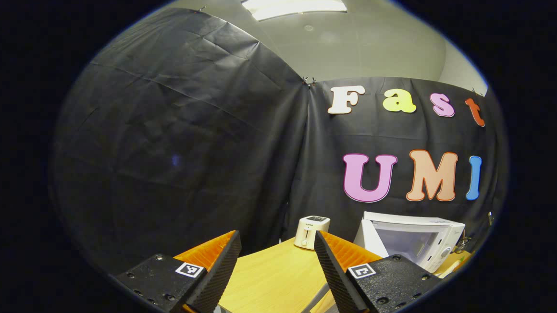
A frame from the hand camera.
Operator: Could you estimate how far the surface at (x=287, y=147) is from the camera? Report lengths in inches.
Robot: roughly 36.0 inches
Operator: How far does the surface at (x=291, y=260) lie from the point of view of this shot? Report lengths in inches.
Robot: roughly 17.4 inches
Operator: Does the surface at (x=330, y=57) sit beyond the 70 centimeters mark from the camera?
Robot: yep
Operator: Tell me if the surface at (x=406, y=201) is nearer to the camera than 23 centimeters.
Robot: nope
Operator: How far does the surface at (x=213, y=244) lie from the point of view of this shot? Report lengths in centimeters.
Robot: roughly 10.0 centimeters
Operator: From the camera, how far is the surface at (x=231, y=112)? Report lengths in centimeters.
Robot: roughly 63.4 centimeters
